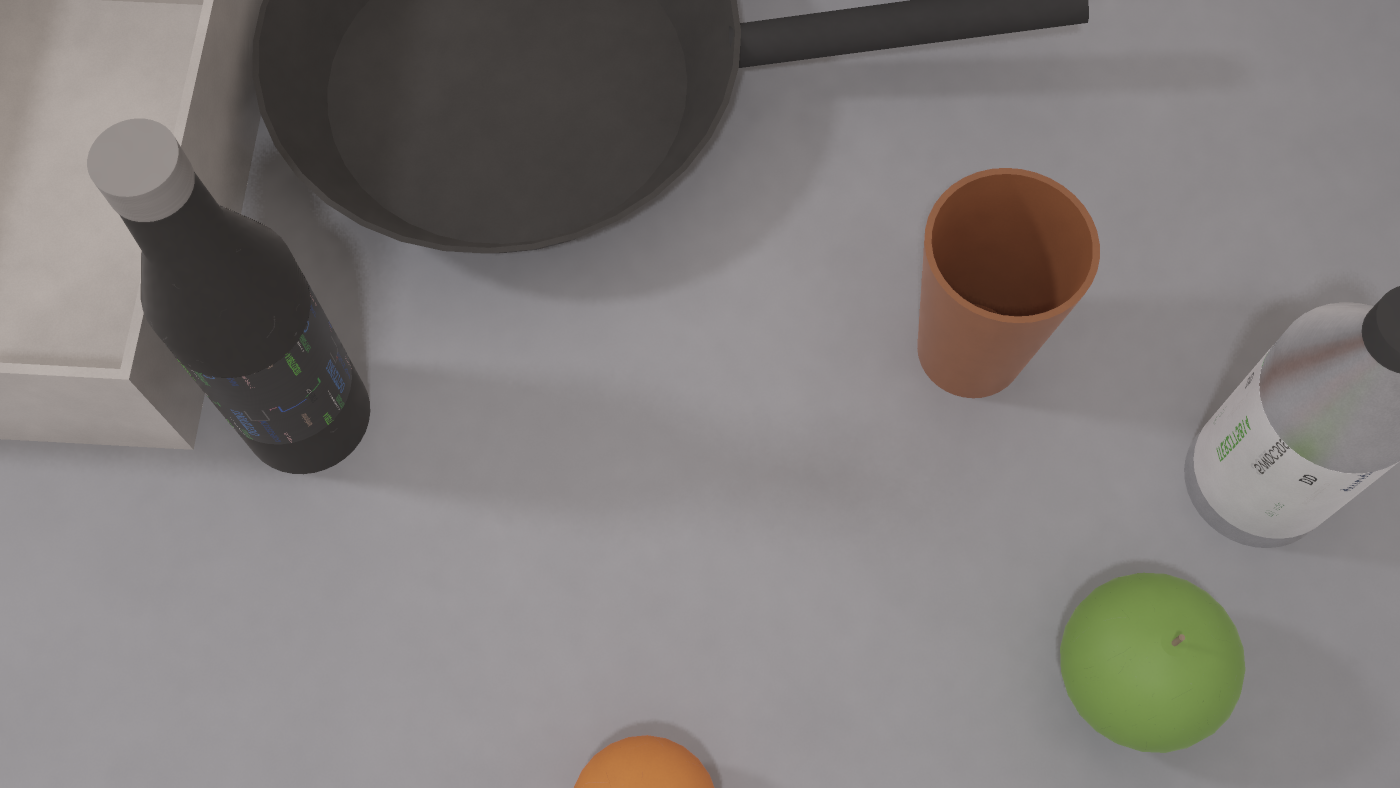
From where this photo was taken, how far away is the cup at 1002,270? ~692 millimetres
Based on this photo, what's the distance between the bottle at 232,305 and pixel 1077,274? ~344 millimetres
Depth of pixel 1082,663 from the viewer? ~609 millimetres
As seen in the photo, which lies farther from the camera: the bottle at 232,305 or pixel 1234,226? Pixel 1234,226
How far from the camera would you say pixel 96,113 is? ~767 millimetres
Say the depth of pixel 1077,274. ~634 millimetres
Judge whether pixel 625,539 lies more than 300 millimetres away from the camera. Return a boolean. True
